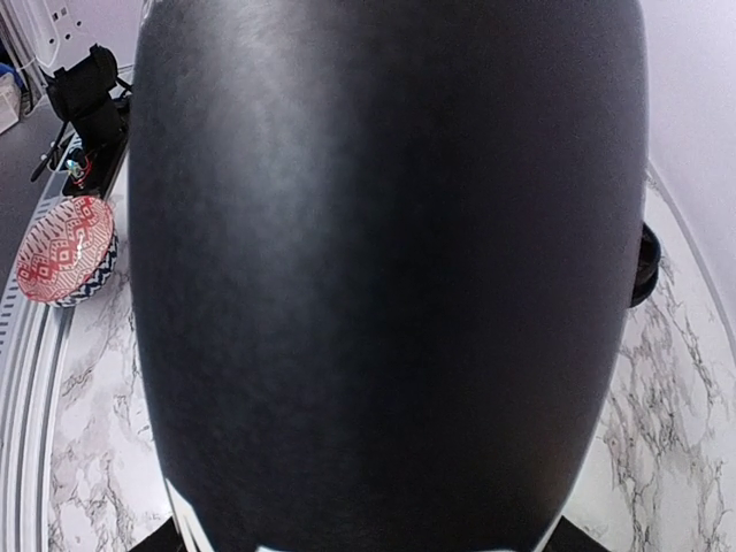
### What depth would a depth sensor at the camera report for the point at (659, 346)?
Approximately 314 millimeters.

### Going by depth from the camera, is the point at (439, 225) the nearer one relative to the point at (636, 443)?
Yep.

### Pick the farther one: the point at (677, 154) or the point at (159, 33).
The point at (677, 154).

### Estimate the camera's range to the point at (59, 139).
Approximately 385 millimeters.

